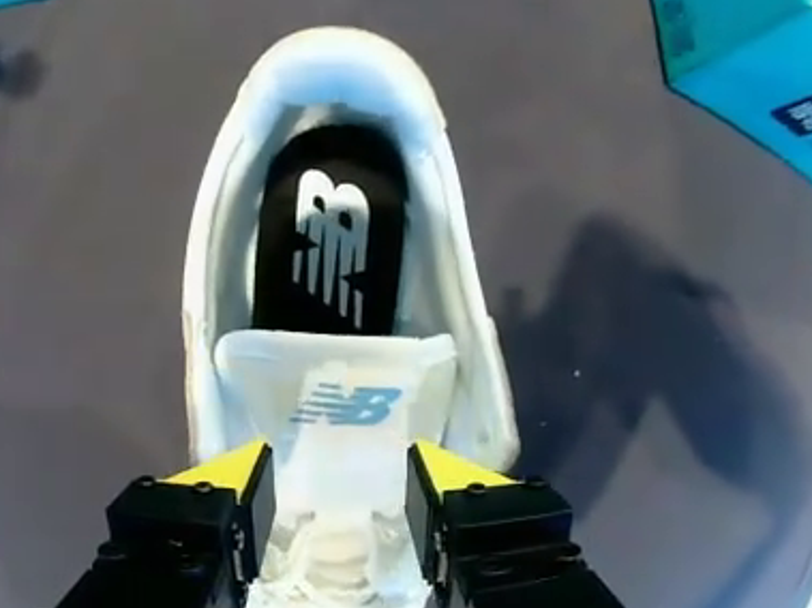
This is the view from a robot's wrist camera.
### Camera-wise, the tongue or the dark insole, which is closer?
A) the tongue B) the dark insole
A)

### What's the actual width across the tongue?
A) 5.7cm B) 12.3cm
A)

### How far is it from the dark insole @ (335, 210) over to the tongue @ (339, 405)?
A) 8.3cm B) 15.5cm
A)

